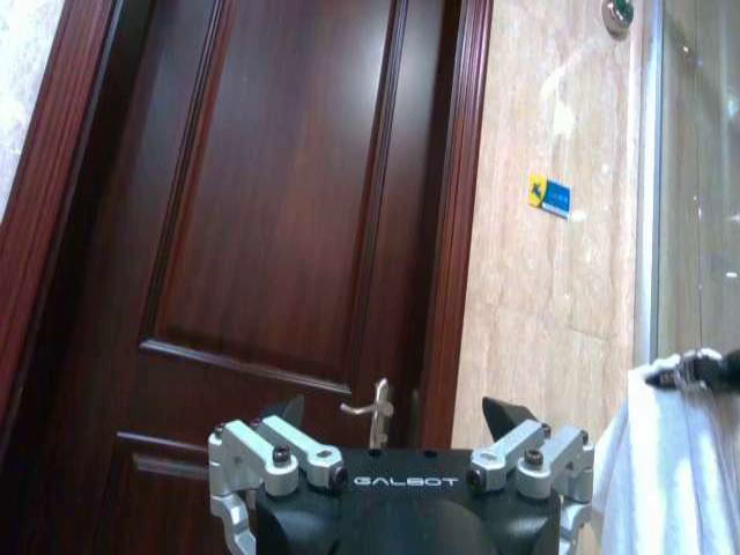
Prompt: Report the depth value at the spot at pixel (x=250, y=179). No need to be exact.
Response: approximately 0.84 meters

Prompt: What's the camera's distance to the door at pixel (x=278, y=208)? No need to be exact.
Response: approximately 0.85 meters

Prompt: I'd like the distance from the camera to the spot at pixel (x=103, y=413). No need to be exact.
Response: approximately 0.71 meters

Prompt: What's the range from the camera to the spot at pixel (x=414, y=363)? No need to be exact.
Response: approximately 0.85 meters

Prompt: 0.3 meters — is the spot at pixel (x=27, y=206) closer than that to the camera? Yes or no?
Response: no

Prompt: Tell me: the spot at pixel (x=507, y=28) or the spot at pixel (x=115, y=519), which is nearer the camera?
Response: the spot at pixel (x=115, y=519)

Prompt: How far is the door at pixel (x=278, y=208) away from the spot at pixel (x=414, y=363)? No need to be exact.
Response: approximately 0.41 meters

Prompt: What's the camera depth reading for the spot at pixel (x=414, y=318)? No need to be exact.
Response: approximately 0.89 meters

